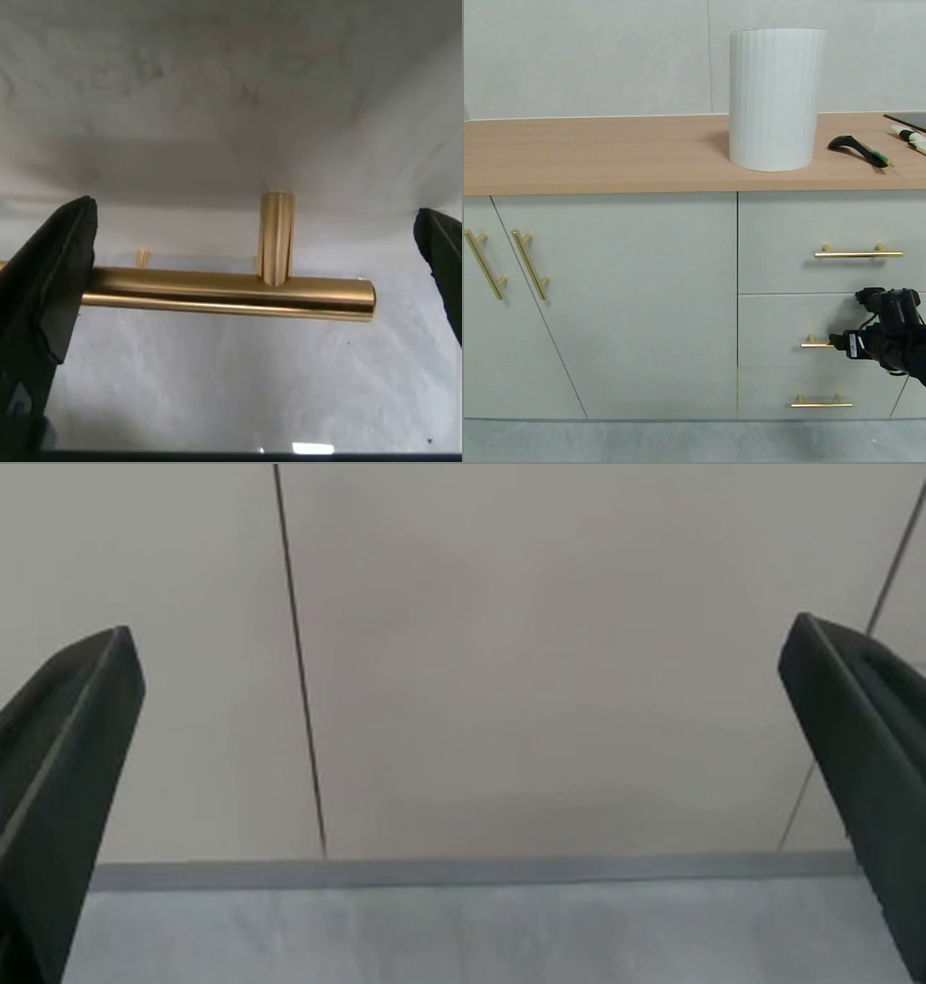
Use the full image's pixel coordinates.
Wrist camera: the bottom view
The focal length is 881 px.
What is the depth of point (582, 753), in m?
0.685
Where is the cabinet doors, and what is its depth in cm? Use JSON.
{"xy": [623, 492], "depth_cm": 53.8}
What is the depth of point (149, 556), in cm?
55.9
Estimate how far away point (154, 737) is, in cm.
66.2
